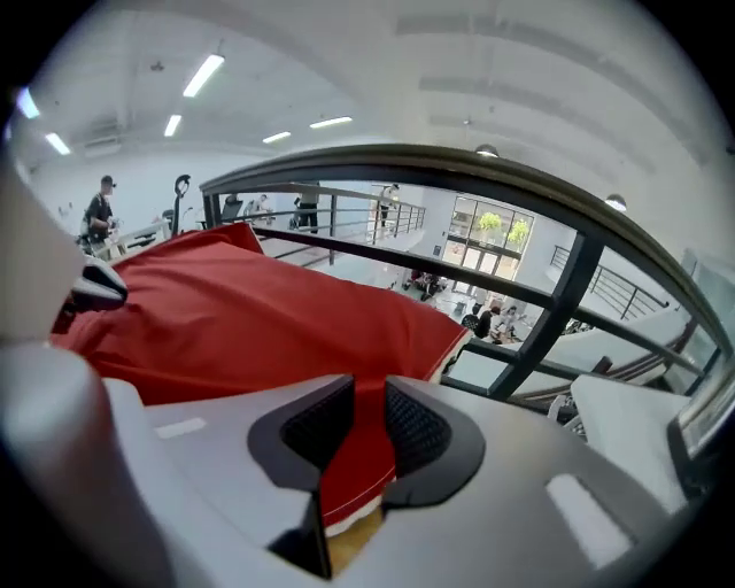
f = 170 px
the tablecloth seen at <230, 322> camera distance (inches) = 7
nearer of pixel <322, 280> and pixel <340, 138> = pixel <322, 280>
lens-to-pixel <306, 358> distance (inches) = 6
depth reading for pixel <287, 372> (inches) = 5
